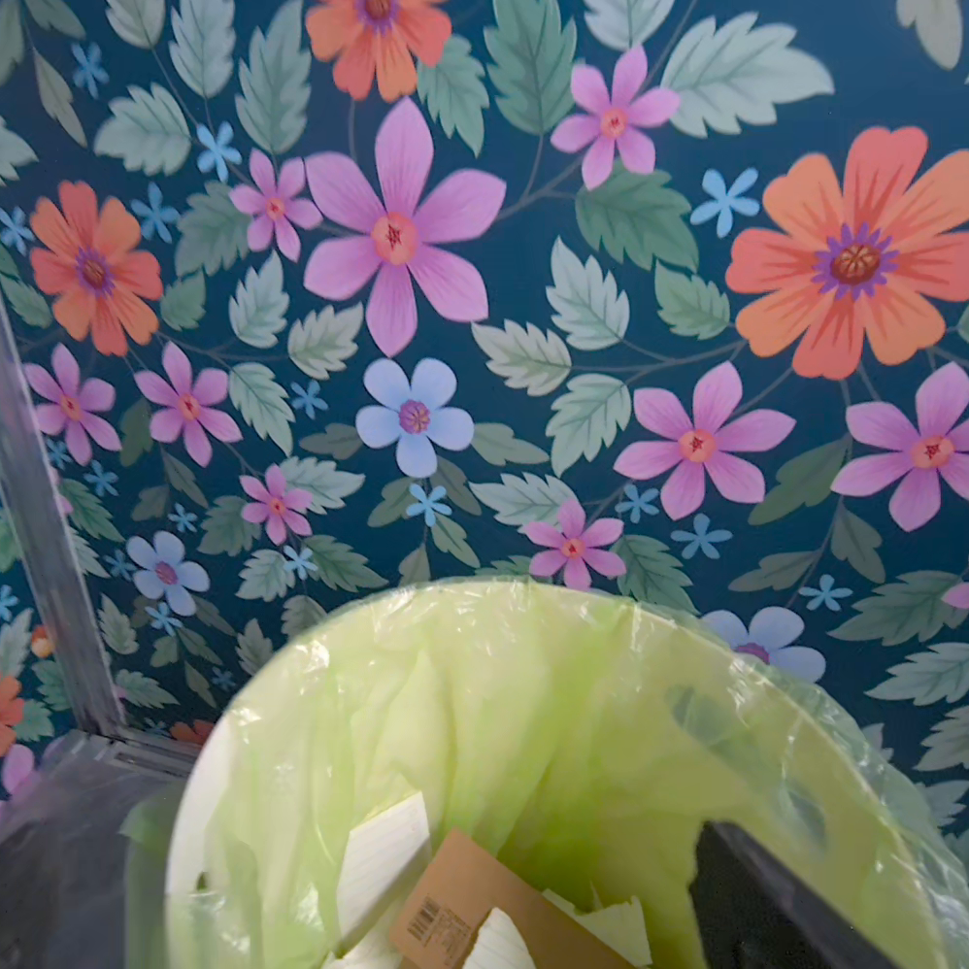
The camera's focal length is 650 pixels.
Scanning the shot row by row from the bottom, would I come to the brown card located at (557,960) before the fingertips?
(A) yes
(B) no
(A)
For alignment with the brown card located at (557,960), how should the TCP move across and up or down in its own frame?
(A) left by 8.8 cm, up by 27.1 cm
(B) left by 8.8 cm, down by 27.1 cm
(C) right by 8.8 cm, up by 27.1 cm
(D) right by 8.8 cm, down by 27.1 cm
(D)
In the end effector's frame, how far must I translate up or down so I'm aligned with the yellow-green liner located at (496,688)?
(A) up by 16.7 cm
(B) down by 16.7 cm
(B)
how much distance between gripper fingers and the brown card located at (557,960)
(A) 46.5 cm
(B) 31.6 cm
(B)
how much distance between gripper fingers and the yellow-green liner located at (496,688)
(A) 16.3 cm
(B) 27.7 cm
(B)
